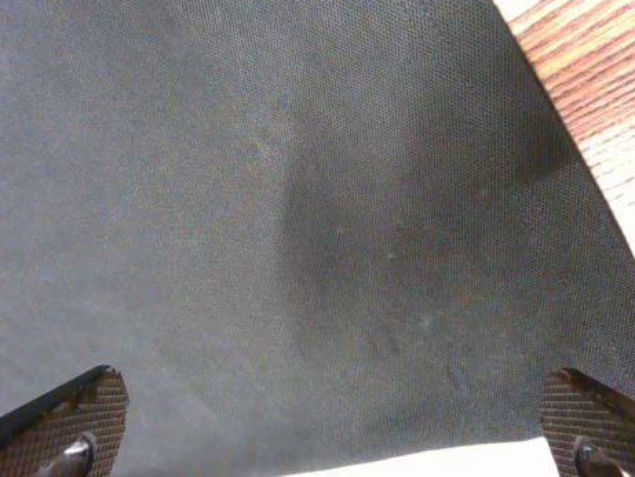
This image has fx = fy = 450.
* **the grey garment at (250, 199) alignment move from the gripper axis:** 3.0cm left, 1.4cm up
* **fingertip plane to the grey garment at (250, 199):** 7.8cm
